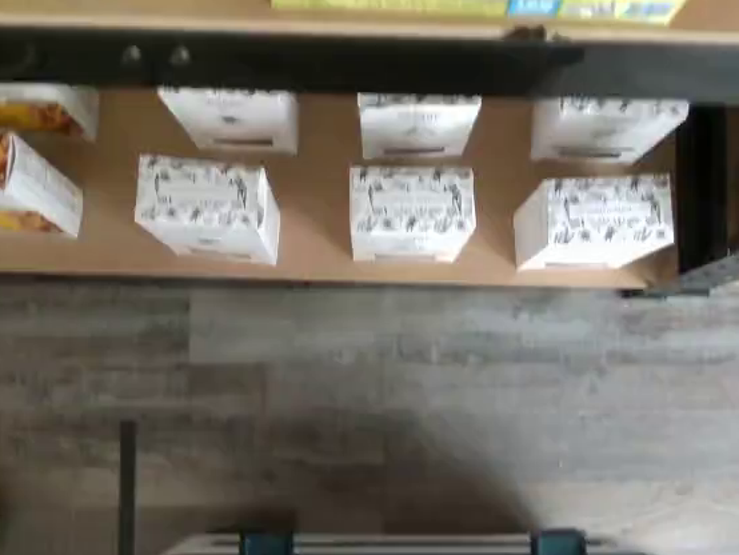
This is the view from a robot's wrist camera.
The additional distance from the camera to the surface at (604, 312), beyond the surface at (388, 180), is 23.8 centimeters.
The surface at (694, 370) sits 101.4 centimeters from the camera.
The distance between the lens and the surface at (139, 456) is 100.1 centimeters.
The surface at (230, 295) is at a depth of 103.2 centimeters.
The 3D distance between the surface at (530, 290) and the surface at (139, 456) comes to 53.5 centimeters.
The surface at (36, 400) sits 101.1 centimeters from the camera.
